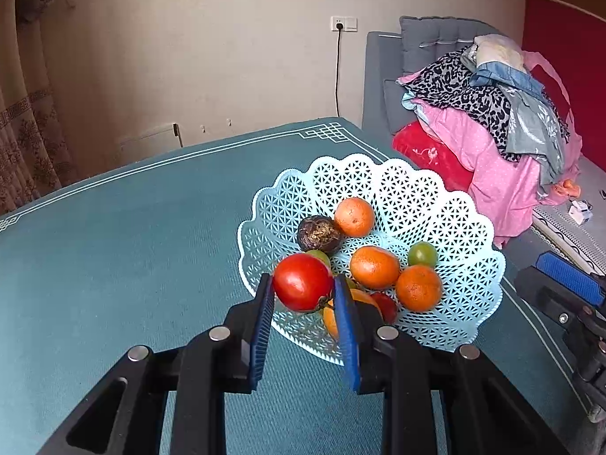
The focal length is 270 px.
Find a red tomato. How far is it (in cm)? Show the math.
Location: (303, 279)
Endpoints: (284, 304), (319, 259)
Apparent size = √((319 − 284)² + (304 − 259)²) = 57 px
True size ≈ 2.5 cm
Depth = focal length × true size / apparent size = 270 × 2.5 / 57 = 11.8 cm
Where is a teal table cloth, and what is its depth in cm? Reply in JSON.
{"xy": [123, 259], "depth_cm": 24.7}
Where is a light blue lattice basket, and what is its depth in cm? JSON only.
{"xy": [413, 206], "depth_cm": 27.1}
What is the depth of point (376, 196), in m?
0.286
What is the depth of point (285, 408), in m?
0.154
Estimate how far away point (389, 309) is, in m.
0.187
